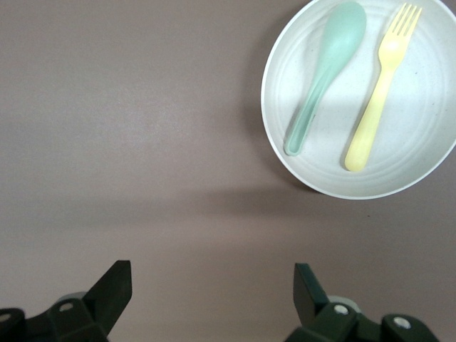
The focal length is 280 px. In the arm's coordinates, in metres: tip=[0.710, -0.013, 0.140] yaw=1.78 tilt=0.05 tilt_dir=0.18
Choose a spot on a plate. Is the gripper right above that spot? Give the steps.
Plate: pixel (420, 121)
Spot straight below the gripper: (221, 212)
Error right in the picture ≈ 0.210 m
Error up in the picture ≈ 0.094 m
Picture right, in the arm's axes = (cos(yaw), sin(yaw)) = (cos(1.78), sin(1.78)) = (-0.208, 0.978)
Picture up, in the arm's axes = (-sin(yaw), cos(yaw)) = (-0.978, -0.208)
Move = error right * picture right + error up * picture up = 0.210 * (-0.208, 0.978) + 0.094 * (-0.978, -0.208) = (-0.136, 0.186) m
New position = tip + move = (0.710, -0.013) + (-0.136, 0.186) = (0.574, 0.173) m
Length of the move = sqrt((-0.136)^2 + 0.186^2) = 0.230 m
Lined up (within 0.02 m)? 0.230 >= 0.02, so no
